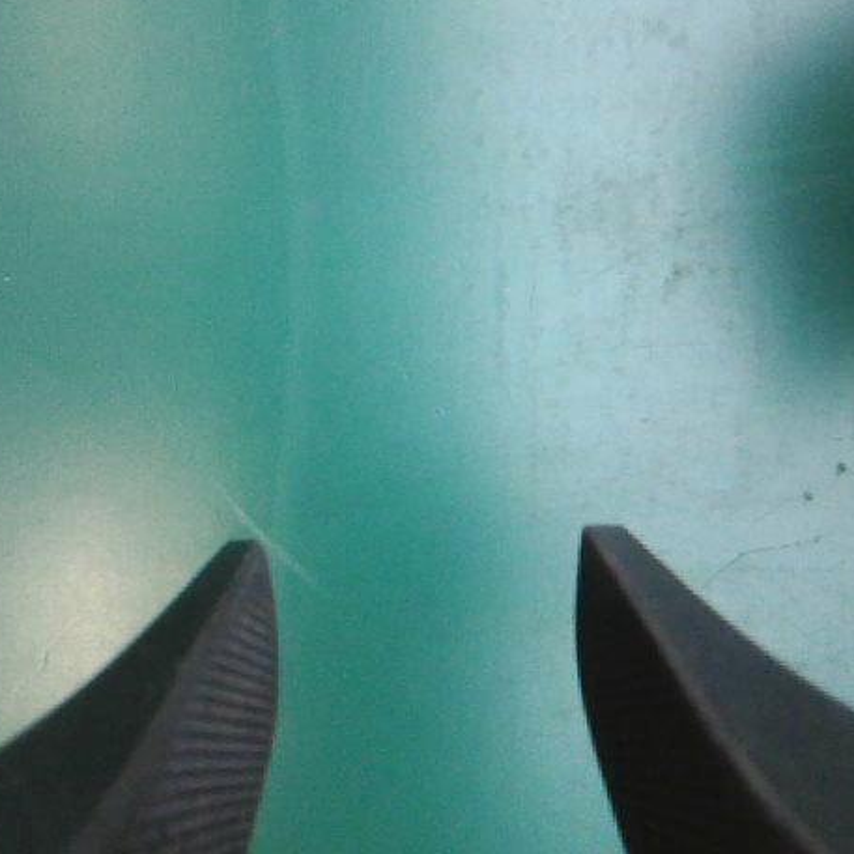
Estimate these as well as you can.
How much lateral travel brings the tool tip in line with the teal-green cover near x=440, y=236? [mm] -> 9 mm right
